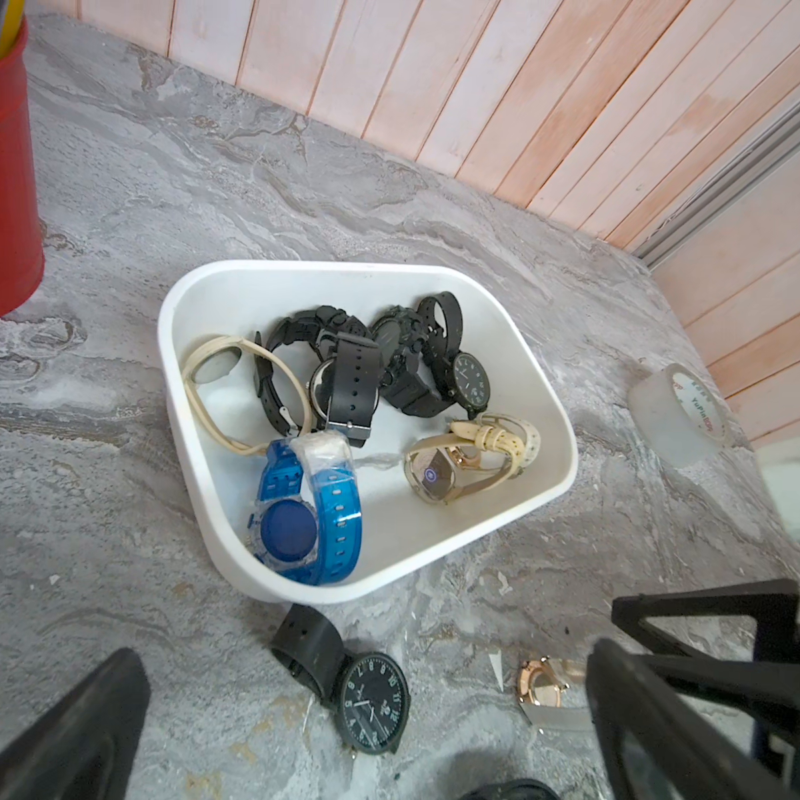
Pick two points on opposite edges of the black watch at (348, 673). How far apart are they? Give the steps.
True size ≈ 3.3 cm
Endpoints: (318, 699), (375, 652)
Size in pixels = √((375 − 318)² + (699 − 652)²) = 74 px
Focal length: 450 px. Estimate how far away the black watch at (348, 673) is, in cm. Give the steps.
Depth = focal length × true size / size in pixels = 450 × 3.3 / 74 = 20.1 cm
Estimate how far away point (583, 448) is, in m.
0.406
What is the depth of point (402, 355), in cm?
28.1
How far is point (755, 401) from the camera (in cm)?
63.1
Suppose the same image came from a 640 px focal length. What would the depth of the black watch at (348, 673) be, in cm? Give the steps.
Depth = focal length × true size / size in pixels = 640 × 3.3 / 74 = 28.5 cm
